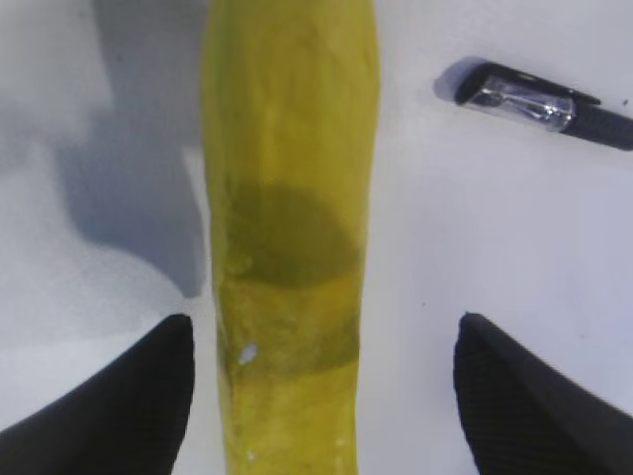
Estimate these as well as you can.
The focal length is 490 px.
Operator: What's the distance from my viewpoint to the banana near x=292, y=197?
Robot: 0.095 metres
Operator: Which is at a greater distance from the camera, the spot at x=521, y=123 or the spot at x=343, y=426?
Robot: The spot at x=521, y=123
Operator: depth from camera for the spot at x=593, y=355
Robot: 0.207 metres
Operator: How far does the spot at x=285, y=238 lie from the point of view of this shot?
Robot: 0.100 metres
